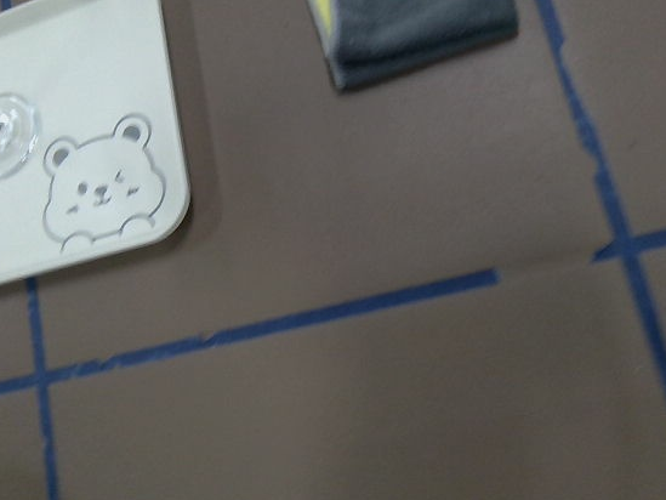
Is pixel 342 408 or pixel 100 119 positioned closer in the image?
pixel 342 408

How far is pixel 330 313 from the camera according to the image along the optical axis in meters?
0.354

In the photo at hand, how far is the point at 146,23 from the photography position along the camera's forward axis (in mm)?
425

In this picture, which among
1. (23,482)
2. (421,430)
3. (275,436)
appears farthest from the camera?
(23,482)

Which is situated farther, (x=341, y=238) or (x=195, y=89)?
(x=195, y=89)

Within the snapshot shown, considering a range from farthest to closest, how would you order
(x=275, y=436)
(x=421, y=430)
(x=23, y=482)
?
(x=23, y=482)
(x=275, y=436)
(x=421, y=430)

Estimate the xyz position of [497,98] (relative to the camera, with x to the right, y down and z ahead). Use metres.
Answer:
(0.103, -0.094, 0.349)

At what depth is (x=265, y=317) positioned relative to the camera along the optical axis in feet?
1.197

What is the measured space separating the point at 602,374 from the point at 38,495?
1.226 ft

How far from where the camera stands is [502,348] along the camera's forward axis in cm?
32.5

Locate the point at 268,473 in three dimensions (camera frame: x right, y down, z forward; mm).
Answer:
(-40, 139, 348)

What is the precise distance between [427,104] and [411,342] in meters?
0.151

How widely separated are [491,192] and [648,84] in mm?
109

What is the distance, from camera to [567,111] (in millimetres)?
338

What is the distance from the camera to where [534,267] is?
0.328 meters

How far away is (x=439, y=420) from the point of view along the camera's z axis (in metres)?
0.328

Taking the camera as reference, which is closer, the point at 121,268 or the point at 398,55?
the point at 398,55

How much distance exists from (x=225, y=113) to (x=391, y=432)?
24.2 centimetres

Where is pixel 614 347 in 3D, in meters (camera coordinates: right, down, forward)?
(0.156, 0.054, 0.310)

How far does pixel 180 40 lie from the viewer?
16.41 inches

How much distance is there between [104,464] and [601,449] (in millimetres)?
309

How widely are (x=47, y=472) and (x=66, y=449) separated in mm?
21

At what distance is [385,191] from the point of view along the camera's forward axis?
0.358m
